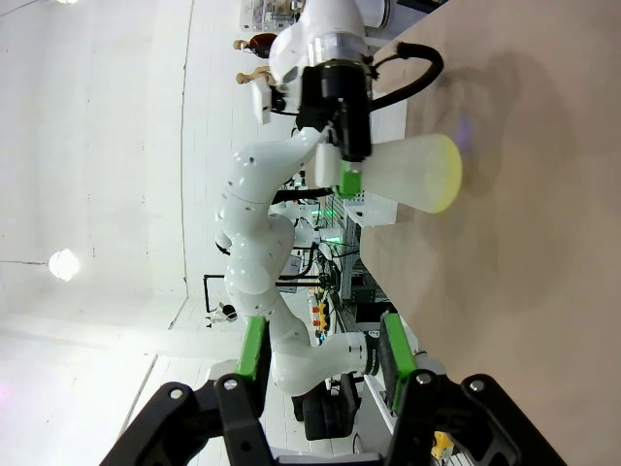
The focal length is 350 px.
Depth comparison of the surface at (616, 245) and the surface at (55, 160): the farther is the surface at (55, 160).
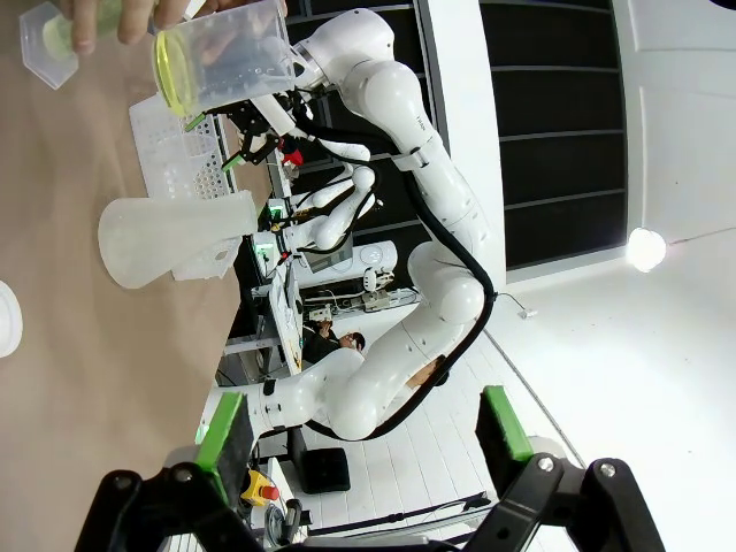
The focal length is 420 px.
Depth comparison of the surface at (620, 130) and the surface at (253, 136): the farther is the surface at (620, 130).
